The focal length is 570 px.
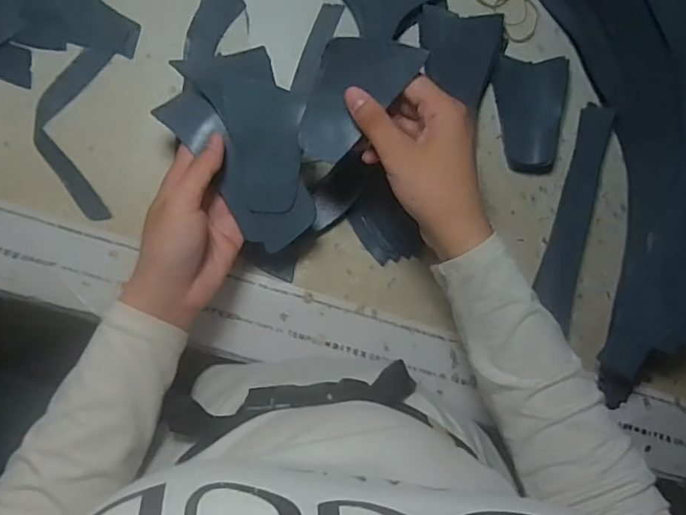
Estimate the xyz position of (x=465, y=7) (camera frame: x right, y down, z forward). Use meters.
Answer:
(0.107, -0.219, 0.489)

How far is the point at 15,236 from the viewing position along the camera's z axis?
17.57 inches

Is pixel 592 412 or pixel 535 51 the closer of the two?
pixel 592 412

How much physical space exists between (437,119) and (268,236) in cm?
14.7

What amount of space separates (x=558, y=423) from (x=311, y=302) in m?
0.211

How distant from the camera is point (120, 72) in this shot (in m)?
0.462

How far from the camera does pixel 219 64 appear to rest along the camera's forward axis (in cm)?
38.4

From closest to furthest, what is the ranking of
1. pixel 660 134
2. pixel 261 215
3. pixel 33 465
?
pixel 33 465 → pixel 261 215 → pixel 660 134

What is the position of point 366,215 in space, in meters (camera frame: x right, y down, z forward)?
(0.020, -0.035, 0.469)

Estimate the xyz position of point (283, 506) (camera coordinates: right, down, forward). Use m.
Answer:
(-0.019, 0.082, 0.187)

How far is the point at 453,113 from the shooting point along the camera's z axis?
0.332m

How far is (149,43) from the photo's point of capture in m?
0.465

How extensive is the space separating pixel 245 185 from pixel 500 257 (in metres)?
0.176

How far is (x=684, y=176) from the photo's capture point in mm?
419

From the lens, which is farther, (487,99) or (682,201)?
(487,99)

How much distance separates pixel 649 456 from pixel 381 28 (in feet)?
1.426

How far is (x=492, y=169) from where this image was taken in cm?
48.7

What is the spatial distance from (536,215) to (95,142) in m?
0.371

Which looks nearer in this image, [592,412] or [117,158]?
[592,412]

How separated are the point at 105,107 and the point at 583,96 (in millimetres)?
402

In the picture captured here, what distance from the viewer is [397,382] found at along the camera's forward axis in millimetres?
367

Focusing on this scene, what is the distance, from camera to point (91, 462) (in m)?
0.331

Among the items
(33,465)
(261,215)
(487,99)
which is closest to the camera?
(33,465)
